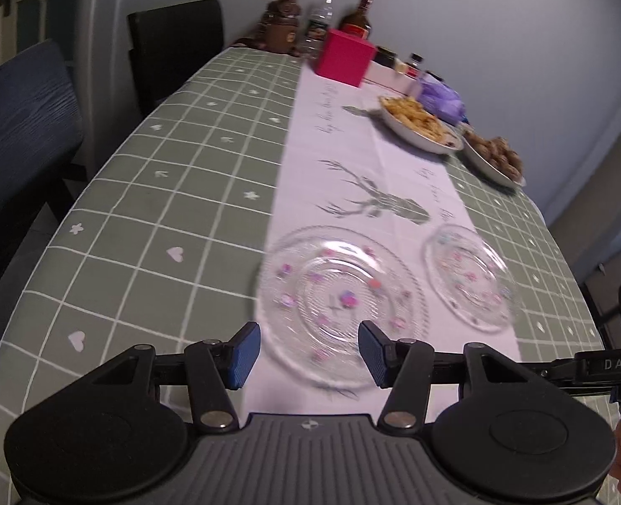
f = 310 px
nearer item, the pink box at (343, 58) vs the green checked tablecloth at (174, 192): The green checked tablecloth.
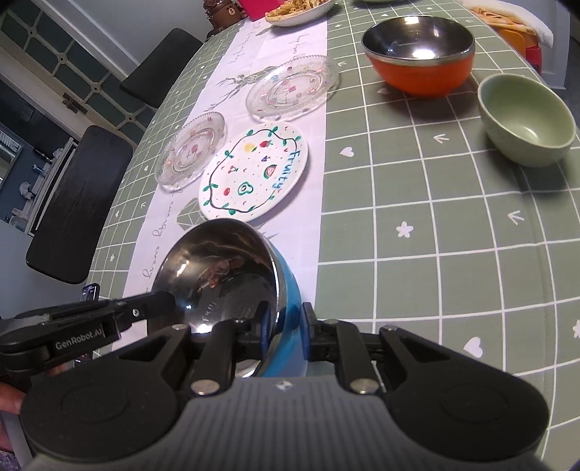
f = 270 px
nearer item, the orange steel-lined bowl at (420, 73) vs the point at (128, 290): The orange steel-lined bowl at (420, 73).
